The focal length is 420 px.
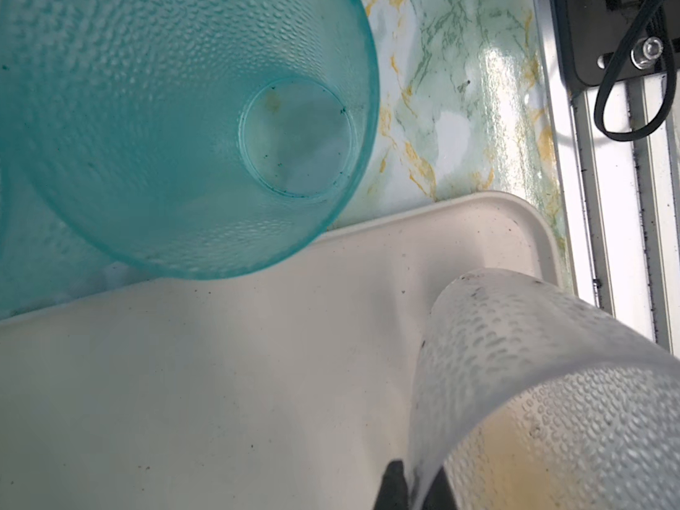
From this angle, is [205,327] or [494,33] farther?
[205,327]

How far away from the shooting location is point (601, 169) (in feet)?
0.63

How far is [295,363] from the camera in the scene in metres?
0.22

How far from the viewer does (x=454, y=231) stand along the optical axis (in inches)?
8.02

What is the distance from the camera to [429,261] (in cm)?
20.7

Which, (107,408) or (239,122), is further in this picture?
(107,408)

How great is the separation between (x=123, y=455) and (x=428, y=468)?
210mm

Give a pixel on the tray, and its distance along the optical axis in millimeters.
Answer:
(211, 388), 225 millimeters

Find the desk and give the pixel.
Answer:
(454, 59)

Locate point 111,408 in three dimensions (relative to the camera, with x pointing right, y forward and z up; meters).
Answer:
(-0.112, 0.231, -0.072)

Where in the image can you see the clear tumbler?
[596, 447]

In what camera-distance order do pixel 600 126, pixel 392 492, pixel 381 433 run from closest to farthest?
pixel 392 492, pixel 600 126, pixel 381 433

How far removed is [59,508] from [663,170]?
352mm

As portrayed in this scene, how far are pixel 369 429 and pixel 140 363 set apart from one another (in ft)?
0.39

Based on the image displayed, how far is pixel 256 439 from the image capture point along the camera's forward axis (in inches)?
8.95

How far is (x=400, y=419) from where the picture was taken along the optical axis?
219 millimetres

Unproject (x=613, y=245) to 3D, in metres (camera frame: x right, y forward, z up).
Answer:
(0.144, 0.198, 0.004)

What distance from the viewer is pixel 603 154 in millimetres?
192

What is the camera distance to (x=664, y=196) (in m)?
0.19

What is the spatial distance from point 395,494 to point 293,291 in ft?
0.46
